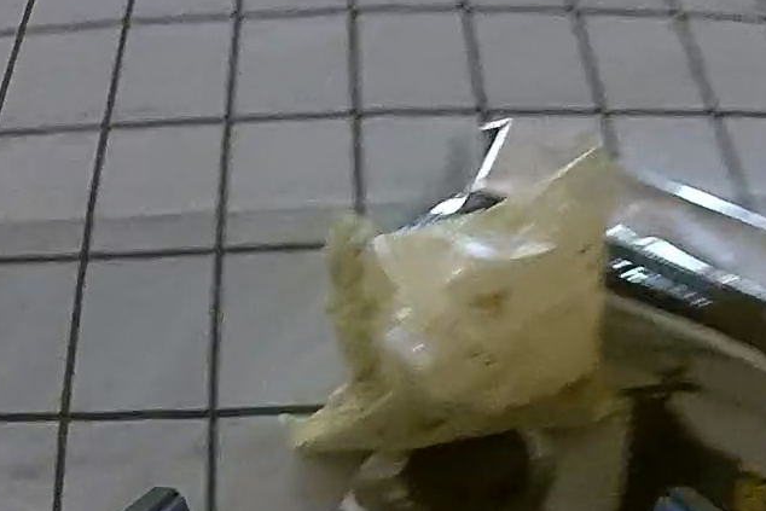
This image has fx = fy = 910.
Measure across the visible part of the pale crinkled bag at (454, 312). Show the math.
Physical size ~ 4.7 cm
Opposite edges: (441, 219), (473, 434)
Apparent size = sqrt((473 - 441)**2 + (434 - 219)**2) = 217 px
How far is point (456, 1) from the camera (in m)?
0.303
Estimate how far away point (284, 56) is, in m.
0.285
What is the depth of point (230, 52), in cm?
28.5
